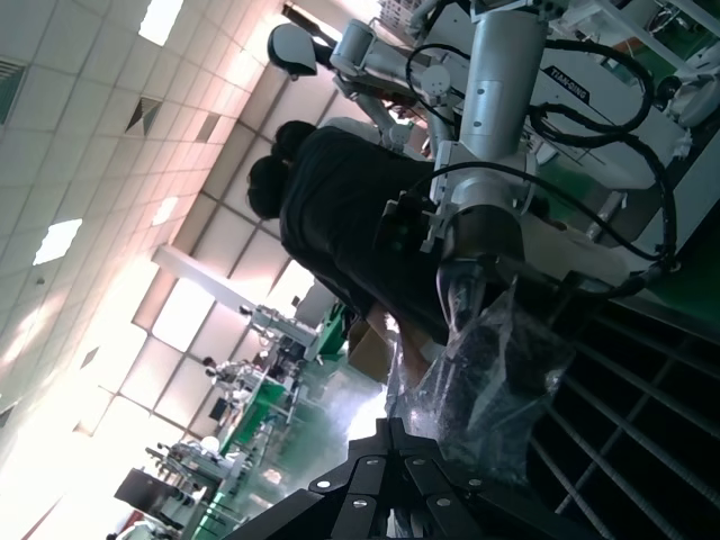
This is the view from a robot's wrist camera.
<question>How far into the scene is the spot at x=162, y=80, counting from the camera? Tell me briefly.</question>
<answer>Roughly 15.5 ft from the viewpoint.</answer>
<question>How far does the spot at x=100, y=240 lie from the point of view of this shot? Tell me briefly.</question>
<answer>Approximately 17.8 ft.</answer>
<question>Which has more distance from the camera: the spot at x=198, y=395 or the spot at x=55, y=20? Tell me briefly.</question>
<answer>The spot at x=198, y=395 sits farther back.</answer>
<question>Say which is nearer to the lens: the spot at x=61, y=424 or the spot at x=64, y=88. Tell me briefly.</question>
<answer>The spot at x=64, y=88, I think.</answer>
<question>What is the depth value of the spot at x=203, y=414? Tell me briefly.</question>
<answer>24.4 ft.</answer>
